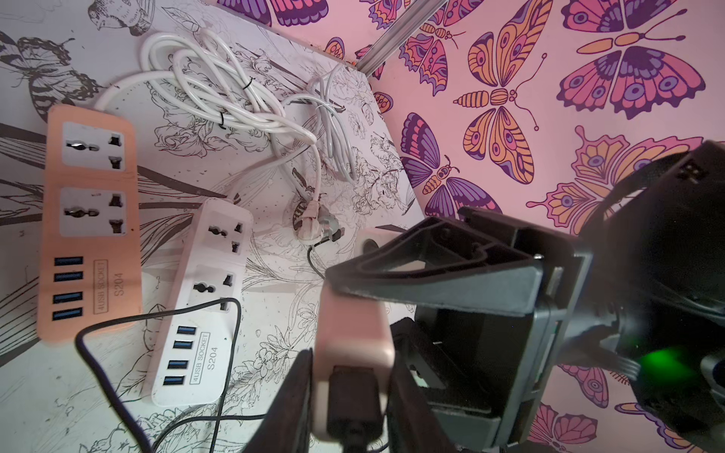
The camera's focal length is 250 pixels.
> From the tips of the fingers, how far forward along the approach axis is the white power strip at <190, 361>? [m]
It's 0.064 metres.
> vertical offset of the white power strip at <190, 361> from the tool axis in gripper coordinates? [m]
It's 0.086 metres down.
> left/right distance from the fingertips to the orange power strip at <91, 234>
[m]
Should be 0.179 metres left.
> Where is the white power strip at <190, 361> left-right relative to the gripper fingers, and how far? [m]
0.120 metres left or so.
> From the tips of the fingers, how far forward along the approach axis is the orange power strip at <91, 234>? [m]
Around 0.091 metres forward.
